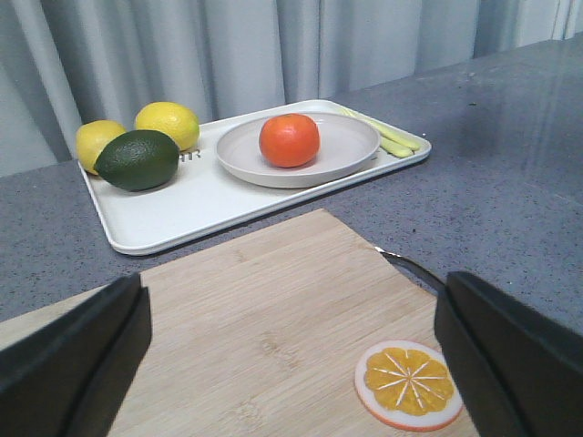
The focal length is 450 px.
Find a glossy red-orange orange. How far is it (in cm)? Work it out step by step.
Position in the image: (290, 136)
Edge pixels: (260, 140), (319, 140)
Apparent size = 319 - 260 = 59 px
True size ~ 6.6 cm
Distance from the camera = focal length * true size / apparent size = 450 * 6.6 / 59 = 50.3 cm
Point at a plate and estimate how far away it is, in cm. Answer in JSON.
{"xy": [349, 141], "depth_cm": 59.2}
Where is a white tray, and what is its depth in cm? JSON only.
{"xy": [205, 200], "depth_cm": 47.0}
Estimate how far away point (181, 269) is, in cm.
35.2
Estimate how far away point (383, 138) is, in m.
0.584
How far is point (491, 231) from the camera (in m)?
0.399
